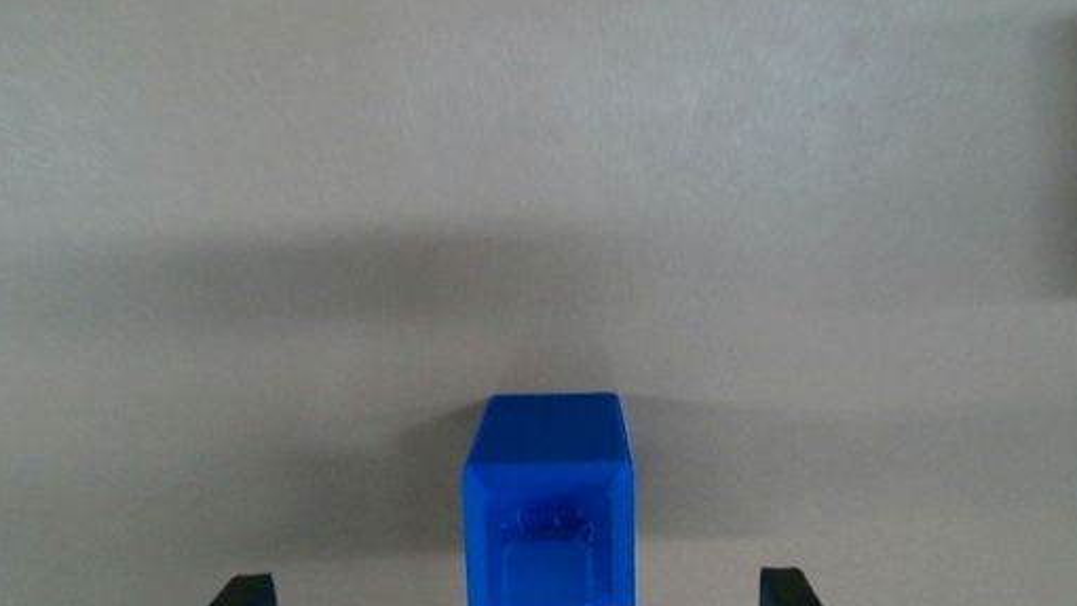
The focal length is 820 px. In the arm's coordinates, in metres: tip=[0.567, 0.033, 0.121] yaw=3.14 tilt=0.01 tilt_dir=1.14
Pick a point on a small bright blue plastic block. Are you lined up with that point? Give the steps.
Small bright blue plastic block: at (552, 465)
Spot straight below the gripper: (544, 442)
Gap right in the image ≈ 0.002 m
Gap up in the image ≈ -0.003 m
Image right, in the arm's axes = (cos(yaw), sin(yaw)) = (cos(3.14), sin(3.14)) = (-1.000, 0.002)
Image up, in the arm's axes = (-sin(yaw), cos(yaw)) = (-0.002, -1.000)
Move = gap right * image right + gap up * image up = 0.002 * (-1.000, 0.002) + (-0.003) * (-0.002, -1.000) = (-0.002, 0.003) m
Target = tip + move = (0.567, 0.033) + (-0.002, 0.003) = (0.565, 0.036) m
Length of the move = sqrt((-0.002)^2 + 0.003^2) = 0.004 m
Lined up (within 0.02 m)? 0.004 < 0.02, so yes
